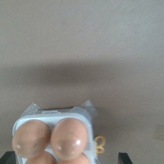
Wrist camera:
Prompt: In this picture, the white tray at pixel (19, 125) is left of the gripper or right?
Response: left

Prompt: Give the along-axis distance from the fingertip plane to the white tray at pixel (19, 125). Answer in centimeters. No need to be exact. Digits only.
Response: 5

